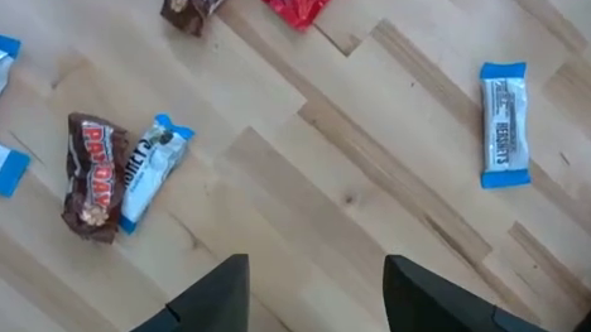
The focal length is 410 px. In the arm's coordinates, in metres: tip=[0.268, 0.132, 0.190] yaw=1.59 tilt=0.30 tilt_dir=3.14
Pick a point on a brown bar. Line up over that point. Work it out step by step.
Brown bar: pixel (94, 173)
Going straight down, the gripper lands at: (300, 217)
Offset right in the picture ≈ -0.139 m
Offset up in the picture ≈ 0.032 m
Picture right, in the arm's axes = (cos(yaw), sin(yaw)) = (cos(1.59), sin(1.59)) = (-0.019, 1.000)
Picture up, in the arm's axes = (-sin(yaw), cos(yaw)) = (-1.000, -0.019)
Move = offset right × picture right + offset up × picture up = -0.139 × (-0.019, 1.000) + 0.032 × (-1.000, -0.019) = (-0.029, -0.140) m
New position = tip + move = (0.268, 0.132) + (-0.029, -0.140) = (0.239, -0.008) m
Distance to move = √((-0.029)² + (-0.140)²) = 0.143 m
Already lined up (within 0.02 m)? 0.143 ≥ 0.02, so no
